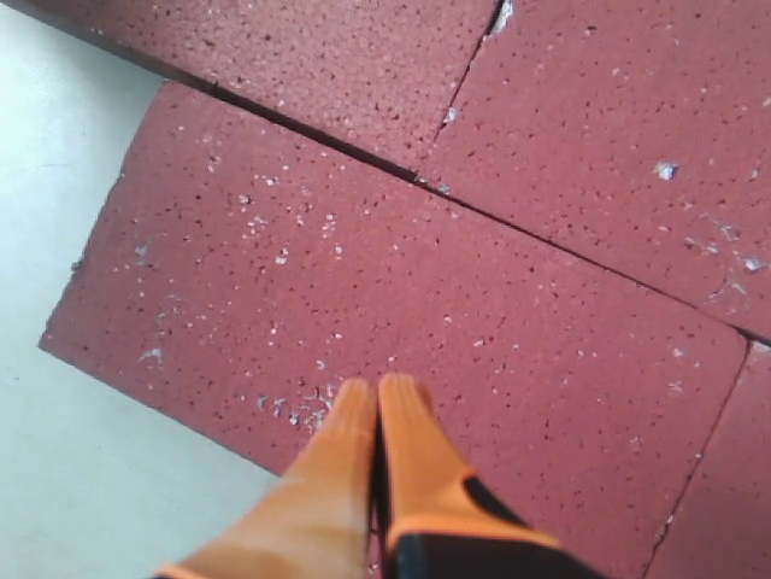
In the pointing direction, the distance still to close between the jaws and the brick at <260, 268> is 112 mm.
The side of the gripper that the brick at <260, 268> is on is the left.
